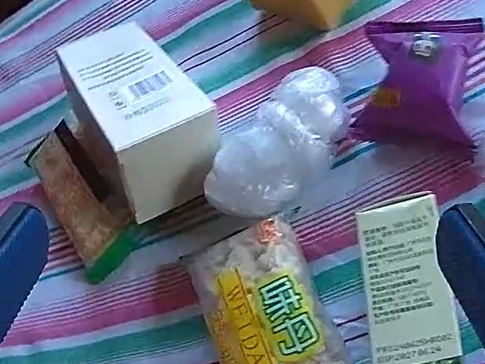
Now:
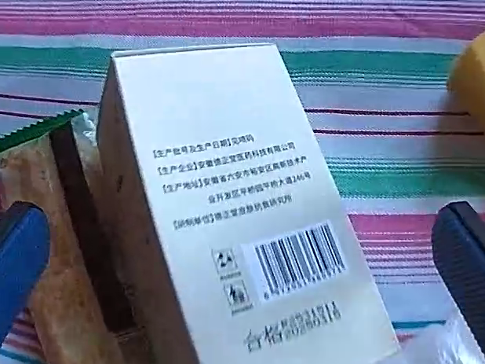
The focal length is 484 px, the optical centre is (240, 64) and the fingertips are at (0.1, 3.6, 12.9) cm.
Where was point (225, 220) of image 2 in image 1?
[111, 83]
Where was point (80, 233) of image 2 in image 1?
[78, 164]
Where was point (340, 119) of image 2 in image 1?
[203, 55]
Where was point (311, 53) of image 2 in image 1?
[180, 35]
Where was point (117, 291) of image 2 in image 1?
[100, 180]
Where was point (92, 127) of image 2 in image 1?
[73, 112]
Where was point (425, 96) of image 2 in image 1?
[248, 19]
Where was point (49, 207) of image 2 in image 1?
[61, 162]
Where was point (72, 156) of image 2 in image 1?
[67, 133]
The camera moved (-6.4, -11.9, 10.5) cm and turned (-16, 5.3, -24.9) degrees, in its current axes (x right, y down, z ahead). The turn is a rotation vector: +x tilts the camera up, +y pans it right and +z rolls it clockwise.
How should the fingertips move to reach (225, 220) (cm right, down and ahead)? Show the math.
Match in image 1: (111, 83)
Lens distortion: small
Without the rotation = (111, 83) rotated by (16, -5.3, 24.9) degrees = (91, -123)
Shift in y = -123 - 220 = -343 px
Pixels from centre = -123 - 64 = -187 px
Depth = (focal length * move down - pixels from centre * move ahead) / shift = (484 * (-11.9) - (-187) * 10.5) / (-343) = (-5759.6 - (-1963.5)) / (-343) = -3796.1 / (-343) = 11.1 cm
Right of the camera = (x - centre x) * depth / focal length = (225 - 240) * 11.1 / 484 = -0.3 cm
Down from the camera = (y - centre y) * depth / focal length = (220 - 64) * 11.1 / 484 = 3.6 cm
From the fingertips = (right, down, depth) - fingertips = (-0.3, 3.6, 11.1) - (0.1, 3.6, 12.9) = (-0.4, 0.0, -1.8) cm
Between the fingers? yes
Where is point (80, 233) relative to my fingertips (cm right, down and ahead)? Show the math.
Match in image 1: (78, 164)
Lens distortion: large, but it has little effect on this depth
Without the rotation = (78, 164) rotated by (16, -5.3, 24.9) degrees = (28, -58)
Shift in y = -58 - 233 = -291 px
Pixels from centre = -58 - 64 = -122 px
Depth = (focal length * move down - pixels from centre * move ahead) / shift = (484 * (-11.9) - (-122) * 10.5) / (-291) = (-5759.6 - (-1281)) / (-291) = -4478.6 / (-291) = 15.4 cm
Right of the camera: about -5.6 cm
Down from the camera: about 5.9 cm
From the fingertips = (right, down, depth) - fingertips = (-5.6, 5.9, 15.4) - (0.1, 3.6, 12.9) = (-5.7, 2.3, 2.5) cm
Between the fingers? no
